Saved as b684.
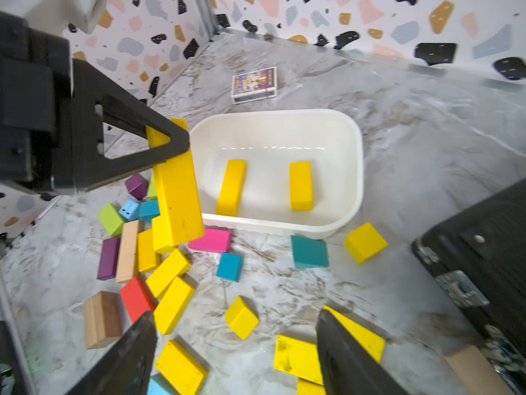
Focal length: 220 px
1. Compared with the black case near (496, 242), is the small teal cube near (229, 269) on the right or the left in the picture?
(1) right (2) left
(2) left
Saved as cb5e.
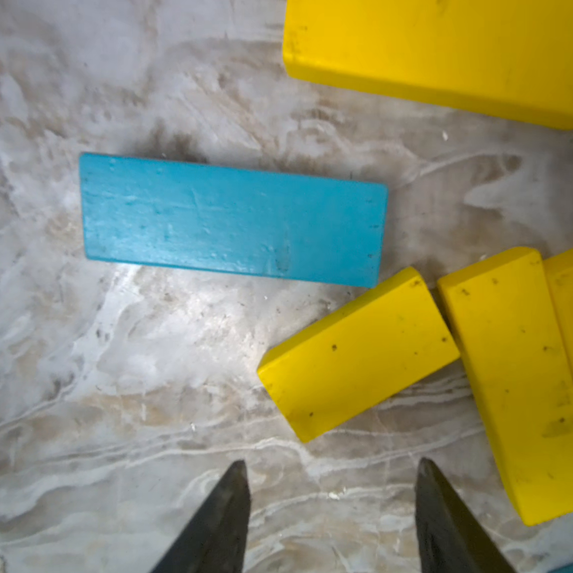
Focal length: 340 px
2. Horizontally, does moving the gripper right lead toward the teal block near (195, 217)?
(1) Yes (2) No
(2) No
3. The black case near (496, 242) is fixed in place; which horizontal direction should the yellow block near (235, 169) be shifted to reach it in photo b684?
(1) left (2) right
(2) right
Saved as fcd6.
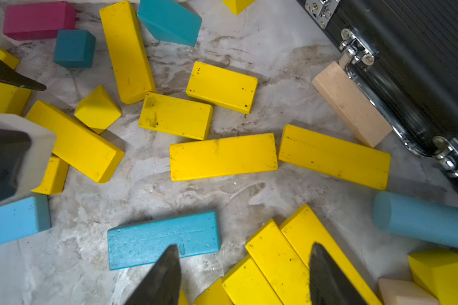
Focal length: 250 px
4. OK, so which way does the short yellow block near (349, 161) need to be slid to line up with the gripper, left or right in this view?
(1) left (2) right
(1) left
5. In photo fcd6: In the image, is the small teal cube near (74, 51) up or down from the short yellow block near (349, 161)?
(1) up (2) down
(1) up
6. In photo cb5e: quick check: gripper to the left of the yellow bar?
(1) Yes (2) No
(1) Yes
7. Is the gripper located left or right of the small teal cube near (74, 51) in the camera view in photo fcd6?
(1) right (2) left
(1) right
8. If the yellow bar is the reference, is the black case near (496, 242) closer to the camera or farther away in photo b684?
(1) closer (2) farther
(1) closer
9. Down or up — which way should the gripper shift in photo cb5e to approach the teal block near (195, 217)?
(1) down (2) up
(2) up
